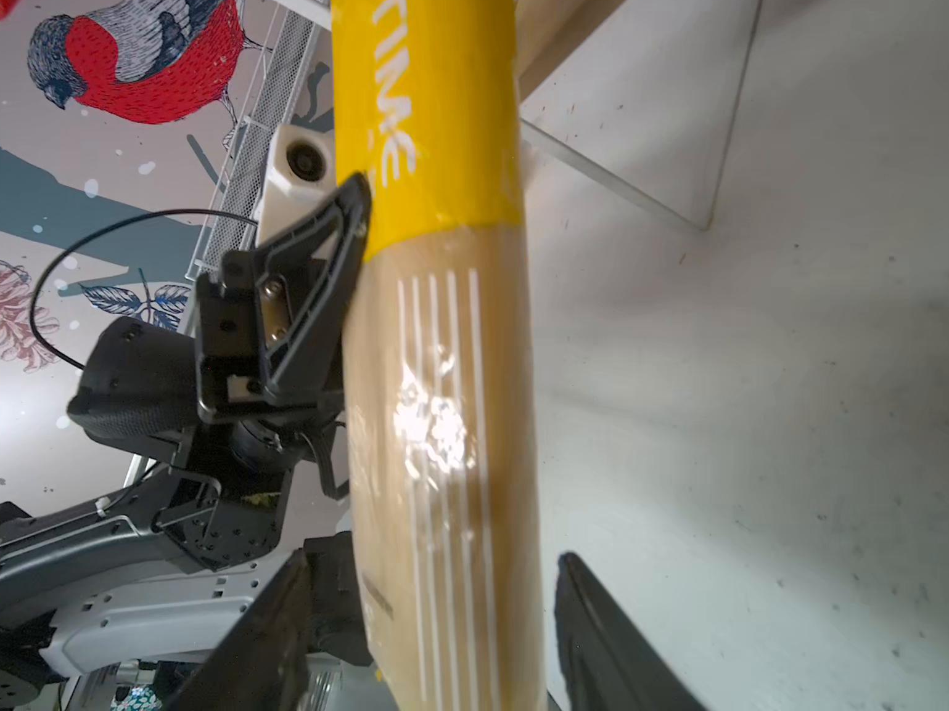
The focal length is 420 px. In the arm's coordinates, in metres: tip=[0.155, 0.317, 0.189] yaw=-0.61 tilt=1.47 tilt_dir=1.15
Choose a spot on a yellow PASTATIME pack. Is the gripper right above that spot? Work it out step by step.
Yellow PASTATIME pack: at (433, 355)
Spot straight below the gripper: (885, 673)
Offset right in the picture ~ 0.028 m (as if seen from straight overhead; perspective puts the point's pixel left of the landing spot)
Offset up in the picture ~ 0.034 m
Picture right, in the arm's axes = (cos(yaw), sin(yaw)) = (cos(-0.61), sin(-0.61)) = (0.820, -0.573)
Picture up, in the arm's axes = (-sin(yaw), cos(yaw)) = (0.573, 0.820)
Move = offset right * picture right + offset up * picture up = 0.028 * (0.820, -0.573) + 0.034 * (0.573, 0.820) = (0.042, 0.012) m
New position = tip + move = (0.155, 0.317) + (0.042, 0.012) = (0.197, 0.329) m
Length of the move = sqrt(0.042**2 + 0.012**2) = 0.044 m
Lined up (within 0.02 m)? 0.044 >= 0.02, so no
